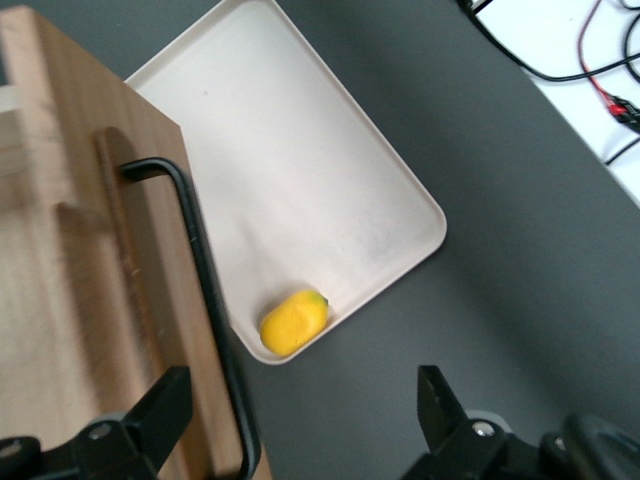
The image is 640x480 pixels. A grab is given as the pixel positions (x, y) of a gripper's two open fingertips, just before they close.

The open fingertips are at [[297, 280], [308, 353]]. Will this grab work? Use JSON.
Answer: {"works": true}

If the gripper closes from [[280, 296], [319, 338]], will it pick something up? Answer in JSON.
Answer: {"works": true}

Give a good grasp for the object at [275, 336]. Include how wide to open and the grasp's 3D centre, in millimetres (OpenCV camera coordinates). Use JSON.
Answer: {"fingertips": [[277, 294], [316, 344]], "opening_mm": 71, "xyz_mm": [-31, 89, 435]}

